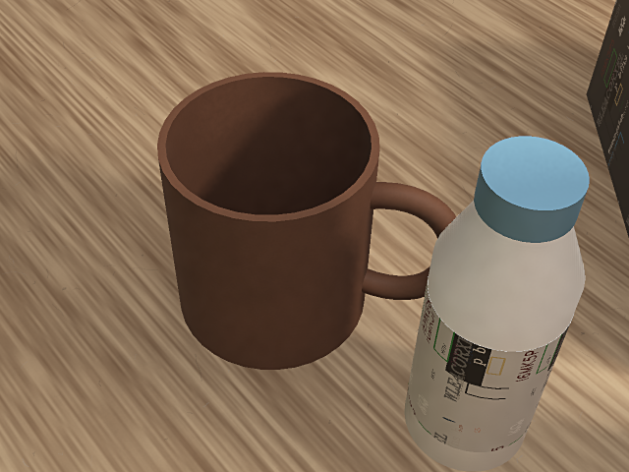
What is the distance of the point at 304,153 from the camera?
14.50 inches

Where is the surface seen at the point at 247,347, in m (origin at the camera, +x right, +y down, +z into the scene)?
(-0.027, 0.044, 0.345)

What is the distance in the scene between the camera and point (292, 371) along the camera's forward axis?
1.165 ft

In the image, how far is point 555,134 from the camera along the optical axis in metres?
0.46

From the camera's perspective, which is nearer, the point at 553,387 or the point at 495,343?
the point at 495,343

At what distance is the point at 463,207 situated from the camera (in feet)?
1.37

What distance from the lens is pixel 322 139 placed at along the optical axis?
1.172ft

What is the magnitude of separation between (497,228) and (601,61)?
24.4 centimetres

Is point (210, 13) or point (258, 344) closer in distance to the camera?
point (258, 344)

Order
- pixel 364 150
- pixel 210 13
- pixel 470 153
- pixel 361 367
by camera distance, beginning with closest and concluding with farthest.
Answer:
pixel 364 150
pixel 361 367
pixel 470 153
pixel 210 13

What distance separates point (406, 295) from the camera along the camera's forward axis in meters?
0.35

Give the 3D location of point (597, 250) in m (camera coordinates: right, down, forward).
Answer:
(0.130, 0.007, 0.402)

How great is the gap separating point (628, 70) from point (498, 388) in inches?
7.94

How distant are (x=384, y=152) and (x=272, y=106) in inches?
4.16

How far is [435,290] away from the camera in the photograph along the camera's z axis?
0.27 m

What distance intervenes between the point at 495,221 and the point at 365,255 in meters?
0.10

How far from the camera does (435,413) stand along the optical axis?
0.31 metres

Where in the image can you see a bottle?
(497, 306)
